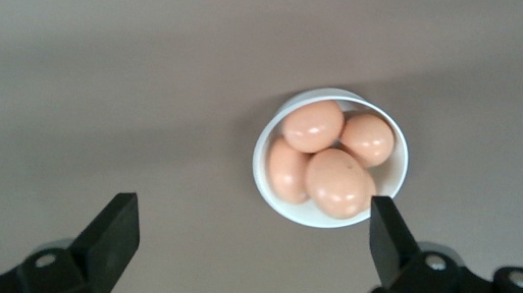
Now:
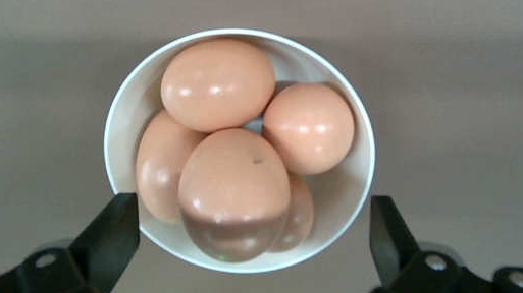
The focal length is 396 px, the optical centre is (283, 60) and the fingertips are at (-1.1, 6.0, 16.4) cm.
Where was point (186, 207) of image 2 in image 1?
[315, 195]
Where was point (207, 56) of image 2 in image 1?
[306, 113]
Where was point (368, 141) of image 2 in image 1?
[402, 143]
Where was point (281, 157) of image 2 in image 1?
[356, 160]
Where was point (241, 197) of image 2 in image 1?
[345, 187]
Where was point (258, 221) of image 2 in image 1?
[355, 197]
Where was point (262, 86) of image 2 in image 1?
[338, 122]
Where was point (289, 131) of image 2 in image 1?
[358, 146]
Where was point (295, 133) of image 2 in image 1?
[362, 147]
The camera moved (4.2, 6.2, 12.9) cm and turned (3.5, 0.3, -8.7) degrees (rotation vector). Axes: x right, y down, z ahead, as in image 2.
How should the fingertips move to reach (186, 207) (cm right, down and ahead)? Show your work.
Same point in image 1: (315, 195)
Lens distortion: small
With the camera's turn undone = (315, 195) rotated by (-3.5, -0.3, 8.7) degrees = (291, 226)
Shift in x = 291 − 186 = 105 px
Pixels from centre = 291 − 283 = 8 px
Depth = (focal length × move right − pixels from centre × move ahead) ÷ shift = (396 × 4.2 − 8 × 12.9) ÷ 105 = (1663.2 − 103.2) ÷ 105 = 1560 ÷ 105 = 14.9 cm
Right of the camera = (x − centre x) × depth ÷ focal length = (186 − 283) × 14.9 ÷ 396 = -3.6 cm
Down from the camera = (y − centre y) × depth ÷ focal length = (207 − 60) × 14.9 ÷ 396 = 5.5 cm
From the fingertips = (right, down, depth) − fingertips = (-3.6, 5.5, 14.9) − (-1.1, 6.0, 16.4) = (-2.5, -0.5, -1.5) cm
Between the fingers? maybe
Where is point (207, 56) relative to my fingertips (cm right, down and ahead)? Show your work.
Same point in image 1: (306, 113)
Lens distortion: small
With the camera's turn undone = (306, 113) rotated by (-3.5, -0.3, 8.7) degrees = (294, 141)
Shift in x = 294 − 207 = 87 px
Pixels from centre = 294 − 283 = 11 px
Depth = (focal length × move right − pixels from centre × move ahead) ÷ shift = (396 × 4.2 − 11 × 12.9) ÷ 87 = (1663.2 − 141.9) ÷ 87 = 1521.3 ÷ 87 = 17.5 cm
Right of the camera = (x − centre x) × depth ÷ focal length = (207 − 283) × 17.5 ÷ 396 = -3.4 cm
Down from the camera = (y − centre y) × depth ÷ focal length = (56 − 60) × 17.5 ÷ 396 = -0.2 cm
From the fingertips = (right, down, depth) − fingertips = (-3.4, -0.2, 17.5) − (-1.1, 6.0, 16.4) = (-2.3, -6.2, 1.1) cm
Between the fingers? no
